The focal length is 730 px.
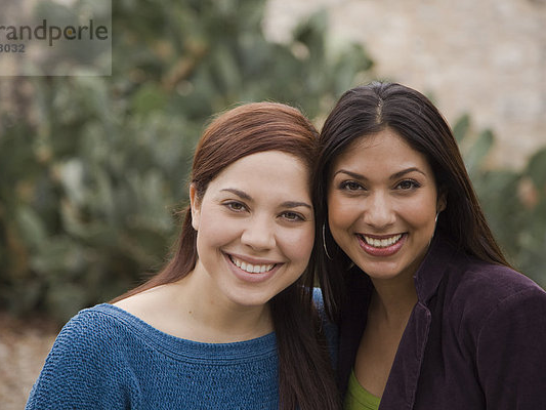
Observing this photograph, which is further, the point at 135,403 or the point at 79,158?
the point at 79,158

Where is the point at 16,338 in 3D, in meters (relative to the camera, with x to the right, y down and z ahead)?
(-1.75, 0.91, 4.96)

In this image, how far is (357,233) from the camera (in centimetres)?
211

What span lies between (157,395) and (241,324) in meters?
0.38

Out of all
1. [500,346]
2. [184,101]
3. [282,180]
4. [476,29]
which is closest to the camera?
[500,346]

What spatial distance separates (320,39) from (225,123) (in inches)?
180

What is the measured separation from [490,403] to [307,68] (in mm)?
4867

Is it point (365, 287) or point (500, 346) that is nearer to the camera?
point (500, 346)

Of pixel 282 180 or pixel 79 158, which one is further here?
pixel 79 158

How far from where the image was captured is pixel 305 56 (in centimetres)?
677

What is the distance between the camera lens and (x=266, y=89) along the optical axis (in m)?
5.78

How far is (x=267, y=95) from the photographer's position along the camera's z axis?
18.6 ft

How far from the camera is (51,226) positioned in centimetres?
539

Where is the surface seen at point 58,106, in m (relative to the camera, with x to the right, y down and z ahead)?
(-1.63, -0.75, 5.55)

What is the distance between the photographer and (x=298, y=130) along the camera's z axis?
2204 mm

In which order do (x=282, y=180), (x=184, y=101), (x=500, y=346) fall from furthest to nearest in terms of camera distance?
(x=184, y=101) > (x=282, y=180) > (x=500, y=346)

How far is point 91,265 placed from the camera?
5.00m

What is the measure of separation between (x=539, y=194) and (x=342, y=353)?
3948mm

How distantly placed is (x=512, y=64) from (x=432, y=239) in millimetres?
8378

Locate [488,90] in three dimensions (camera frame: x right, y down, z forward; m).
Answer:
(2.88, -1.53, 9.83)

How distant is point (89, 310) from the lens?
6.86 feet

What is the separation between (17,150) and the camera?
5205mm

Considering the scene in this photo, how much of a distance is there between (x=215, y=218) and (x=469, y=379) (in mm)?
819
